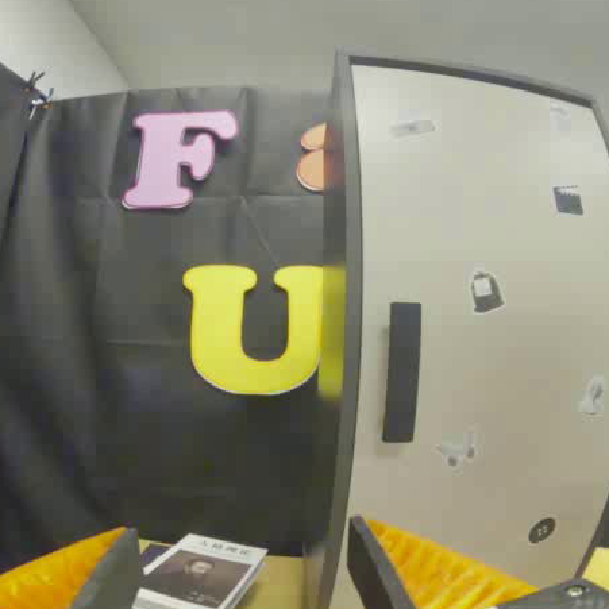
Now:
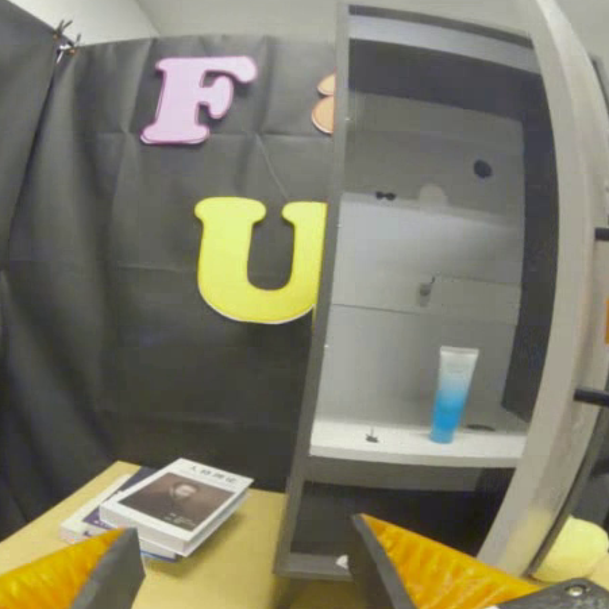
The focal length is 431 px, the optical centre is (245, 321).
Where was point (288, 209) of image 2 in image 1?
[280, 275]
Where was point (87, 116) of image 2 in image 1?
[64, 179]
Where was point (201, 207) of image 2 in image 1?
[189, 276]
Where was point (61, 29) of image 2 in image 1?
[33, 81]
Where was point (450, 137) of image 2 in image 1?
hidden
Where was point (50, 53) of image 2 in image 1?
[23, 108]
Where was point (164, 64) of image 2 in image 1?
[142, 120]
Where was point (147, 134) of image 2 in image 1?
[128, 198]
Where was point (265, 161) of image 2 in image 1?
[252, 224]
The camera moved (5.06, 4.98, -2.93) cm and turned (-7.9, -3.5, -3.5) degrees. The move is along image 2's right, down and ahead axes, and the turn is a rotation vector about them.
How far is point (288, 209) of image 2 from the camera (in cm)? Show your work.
In image 1: (280, 275)
Lens distortion: too large to triangulate
Depth ≈ 104.7 cm
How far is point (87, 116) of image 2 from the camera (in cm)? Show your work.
In image 1: (64, 179)
Lens distortion: too large to triangulate
Depth ≈ 110.5 cm
